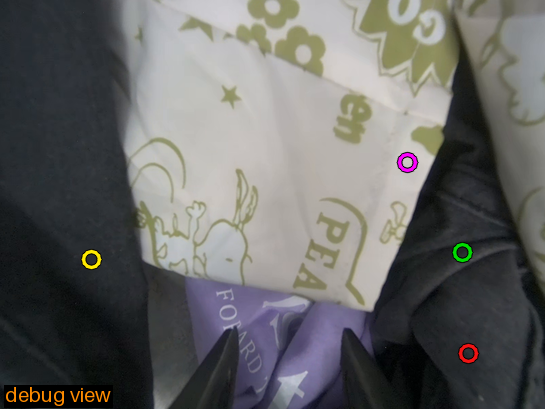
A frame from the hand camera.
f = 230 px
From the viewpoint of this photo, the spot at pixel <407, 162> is 7.4 centimetres away.
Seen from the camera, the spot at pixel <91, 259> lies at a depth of 10.1 centimetres.
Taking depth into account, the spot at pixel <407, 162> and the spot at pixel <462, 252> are 4.1 centimetres apart.
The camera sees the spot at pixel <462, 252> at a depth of 8.2 centimetres.
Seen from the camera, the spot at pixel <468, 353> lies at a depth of 7.4 centimetres.
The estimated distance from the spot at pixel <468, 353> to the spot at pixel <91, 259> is 14.9 centimetres.
